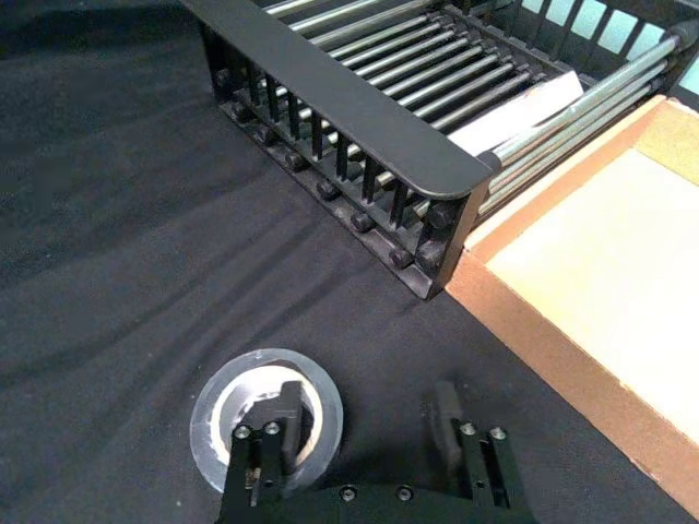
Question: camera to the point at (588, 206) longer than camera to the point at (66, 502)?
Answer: Yes.

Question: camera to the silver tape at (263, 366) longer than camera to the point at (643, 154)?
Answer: No.

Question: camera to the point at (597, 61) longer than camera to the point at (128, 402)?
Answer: Yes.

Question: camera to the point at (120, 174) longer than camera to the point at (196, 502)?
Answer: Yes.

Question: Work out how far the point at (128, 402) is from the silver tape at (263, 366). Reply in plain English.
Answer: My estimate is 6.8 centimetres.

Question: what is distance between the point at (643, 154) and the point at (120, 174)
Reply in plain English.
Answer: About 35.8 centimetres, straight-line.

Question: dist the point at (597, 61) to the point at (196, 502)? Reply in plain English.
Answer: Looks like 37.7 centimetres.

